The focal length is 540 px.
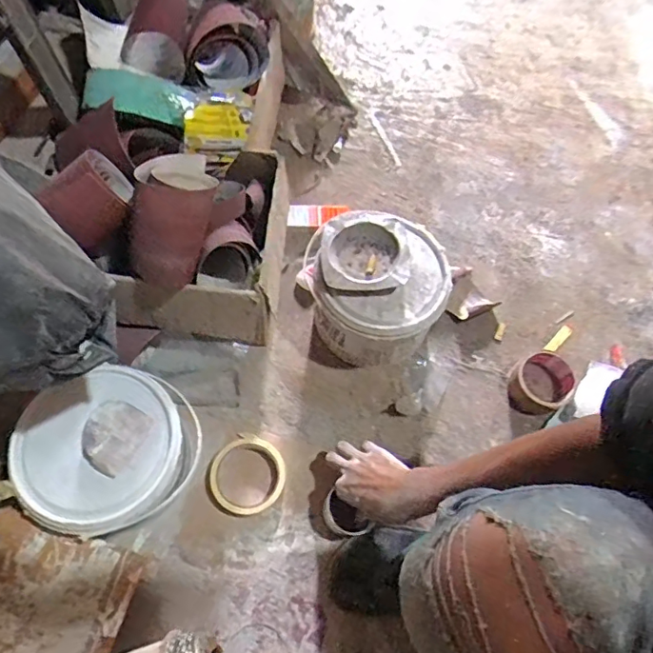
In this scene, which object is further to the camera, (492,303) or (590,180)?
(590,180)

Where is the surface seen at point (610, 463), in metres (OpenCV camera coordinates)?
(0.236, 0.113, 0.445)

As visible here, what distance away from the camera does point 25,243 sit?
0.406 meters

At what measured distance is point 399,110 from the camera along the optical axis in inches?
41.80

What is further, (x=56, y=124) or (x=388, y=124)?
(x=388, y=124)

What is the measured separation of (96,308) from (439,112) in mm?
854

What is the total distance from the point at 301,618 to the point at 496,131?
929mm

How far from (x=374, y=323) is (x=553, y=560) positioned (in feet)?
1.465

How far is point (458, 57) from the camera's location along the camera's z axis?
3.913 ft

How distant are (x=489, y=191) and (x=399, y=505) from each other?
643 millimetres

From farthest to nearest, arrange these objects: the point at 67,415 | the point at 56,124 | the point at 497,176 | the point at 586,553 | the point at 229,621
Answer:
the point at 497,176, the point at 56,124, the point at 229,621, the point at 67,415, the point at 586,553

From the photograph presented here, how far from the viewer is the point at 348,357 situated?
78.0 centimetres

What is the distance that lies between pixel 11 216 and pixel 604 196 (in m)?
0.994

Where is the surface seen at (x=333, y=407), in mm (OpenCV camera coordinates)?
(10, 118, 777)

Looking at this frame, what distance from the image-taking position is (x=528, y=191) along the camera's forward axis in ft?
3.277

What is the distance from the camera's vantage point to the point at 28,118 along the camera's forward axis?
0.778 metres

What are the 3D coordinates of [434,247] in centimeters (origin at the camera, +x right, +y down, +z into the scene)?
(15.1, -11.1, 74.9)

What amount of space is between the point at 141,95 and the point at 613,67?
47.00 inches

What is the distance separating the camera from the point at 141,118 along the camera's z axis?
665 millimetres

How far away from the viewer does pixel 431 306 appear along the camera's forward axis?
2.295ft

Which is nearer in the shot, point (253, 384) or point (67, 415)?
point (67, 415)

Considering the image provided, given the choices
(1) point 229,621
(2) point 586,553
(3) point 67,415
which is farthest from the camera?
(1) point 229,621

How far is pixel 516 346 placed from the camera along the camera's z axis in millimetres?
843
